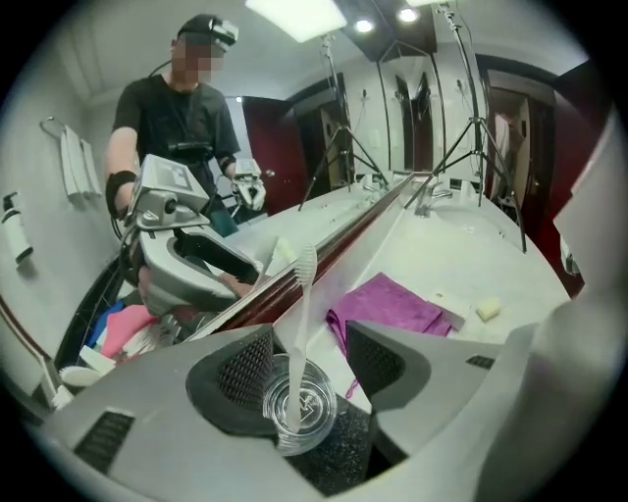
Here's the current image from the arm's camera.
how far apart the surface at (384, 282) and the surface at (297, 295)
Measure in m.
Approximately 0.189m.
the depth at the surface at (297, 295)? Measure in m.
Approximately 0.155m.
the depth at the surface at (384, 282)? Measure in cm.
Approximately 26.3cm.
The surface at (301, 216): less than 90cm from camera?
Yes.
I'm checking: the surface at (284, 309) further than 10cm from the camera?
Yes.
